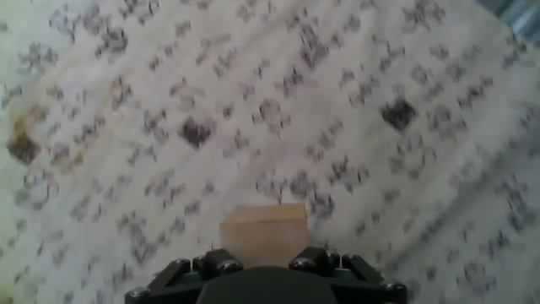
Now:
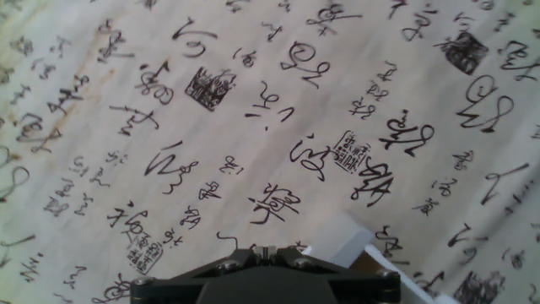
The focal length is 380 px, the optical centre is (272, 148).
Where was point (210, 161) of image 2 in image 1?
[194, 186]
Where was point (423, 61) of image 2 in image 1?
[364, 119]
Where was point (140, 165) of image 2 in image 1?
[141, 186]
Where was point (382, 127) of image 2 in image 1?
[328, 169]
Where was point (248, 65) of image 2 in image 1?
[227, 116]
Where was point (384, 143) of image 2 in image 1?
[329, 181]
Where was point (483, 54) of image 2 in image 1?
[415, 116]
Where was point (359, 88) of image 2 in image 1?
[313, 138]
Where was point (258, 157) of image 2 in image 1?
[231, 186]
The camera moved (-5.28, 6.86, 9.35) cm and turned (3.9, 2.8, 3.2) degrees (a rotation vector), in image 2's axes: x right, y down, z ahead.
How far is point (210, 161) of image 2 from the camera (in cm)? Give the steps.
In image 1: (194, 186)
Lens distortion: small
Corrected for the turn = (194, 186) rotated by (-3.9, -2.8, -3.2) degrees = (177, 218)
Shift in y = 218 - 161 = 57 px
Pixels from centre = 218 - 148 = 70 px
Depth = (focal length * move down - pixels from centre * move ahead) / shift = (380 * 6.86 - 70 * 9.35) / 57 = (2606.8 - 654.5) / 57 = 1952.3 / 57 = 34.3 cm
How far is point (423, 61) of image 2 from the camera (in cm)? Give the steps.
In image 1: (364, 119)
Lens distortion: small
Corrected for the turn = (364, 119) rotated by (-3.9, -2.8, -3.2) degrees = (343, 141)
Shift in x = 343 - 423 = -80 px
Pixels from centre = 343 - 272 = 71 px
Depth = (focal length * move right - pixels from centre * move ahead) / shift = (380 * (-5.28) - 71 * 9.35) / (-80) = (-2006.4 - 663.85) / (-80) = -2670.25 / (-80) = 33.4 cm
